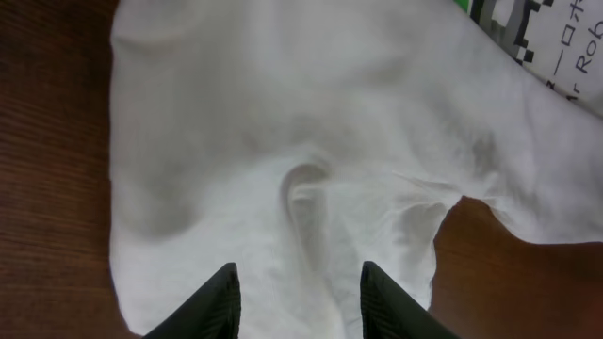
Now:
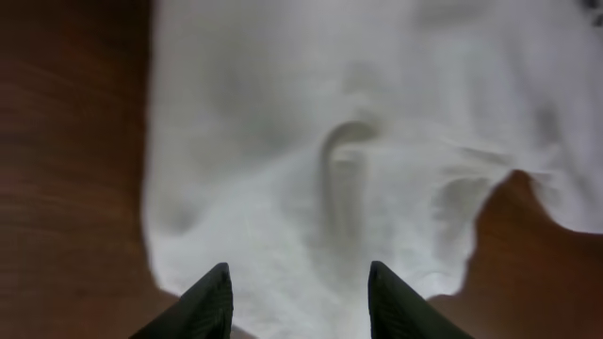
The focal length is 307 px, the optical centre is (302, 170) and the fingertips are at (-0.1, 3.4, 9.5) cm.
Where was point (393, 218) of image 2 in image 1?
[356, 245]
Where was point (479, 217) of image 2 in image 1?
[438, 239]
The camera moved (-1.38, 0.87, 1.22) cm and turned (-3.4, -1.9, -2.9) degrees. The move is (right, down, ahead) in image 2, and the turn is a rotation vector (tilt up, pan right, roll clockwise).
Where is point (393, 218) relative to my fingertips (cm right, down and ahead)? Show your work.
In image 1: (356, 245)
Lens distortion: small
With the camera's turn undone = (356, 245) rotated by (3.4, 1.9, 2.9) degrees = (362, 229)
Disparity in x = 362 − 393 = -31 px
Pixels from centre = 362 − 302 = 60 px
Depth = (focal length × move right − pixels from centre × move ahead) / disparity = (307 × (-1.38) − 60 × 1.22) / (-31) = (-423.66 − 73.2) / (-31) = -496.86 / (-31) = 16.0 cm
Right of the camera = (x − centre x) × depth / focal length = (393 − 302) × 16.0 / 307 = 4.7 cm
Down from the camera = (y − centre y) × depth / focal length = (218 − 170) × 16.0 / 307 = 2.5 cm
From the fingertips = (right, down, depth) − fingertips = (4.7, 2.5, 16.0) − (-0.1, 3.4, 9.5) = (4.8, -0.9, 6.5) cm
Between the fingers? no
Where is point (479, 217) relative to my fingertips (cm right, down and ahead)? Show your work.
In image 1: (438, 239)
Lens distortion: small
With the camera's turn undone = (438, 239) rotated by (3.4, 1.9, 2.9) degrees = (445, 228)
Disparity in x = 445 − 479 = -34 px
Pixels from centre = 445 − 302 = 143 px
Depth = (focal length × move right − pixels from centre × move ahead) / disparity = (307 × (-1.38) − 143 × 1.22) / (-34) = (-423.66 − 174.46) / (-34) = -598.12 / (-34) = 17.6 cm
Right of the camera = (x − centre x) × depth / focal length = (479 − 302) × 17.6 / 307 = 10.1 cm
Down from the camera = (y − centre y) × depth / focal length = (217 − 170) × 17.6 / 307 = 2.7 cm
From the fingertips = (right, down, depth) − fingertips = (10.1, 2.7, 17.6) − (-0.1, 3.4, 9.5) = (10.2, -0.7, 8.1) cm
Between the fingers? no
